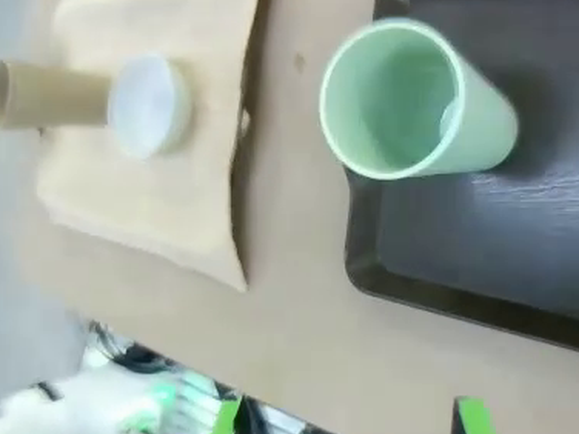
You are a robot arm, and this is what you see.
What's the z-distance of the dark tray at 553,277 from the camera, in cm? I'd say 40.4 centimetres.
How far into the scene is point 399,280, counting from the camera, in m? The camera is 0.493 metres from point 399,280.
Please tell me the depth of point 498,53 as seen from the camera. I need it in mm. Point 498,53 sits about 422 millimetres away.
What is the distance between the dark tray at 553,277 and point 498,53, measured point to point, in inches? That's roughly 7.3 inches.
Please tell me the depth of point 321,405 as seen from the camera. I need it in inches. Depth: 22.8 inches.
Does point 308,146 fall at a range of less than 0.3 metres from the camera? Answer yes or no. No.
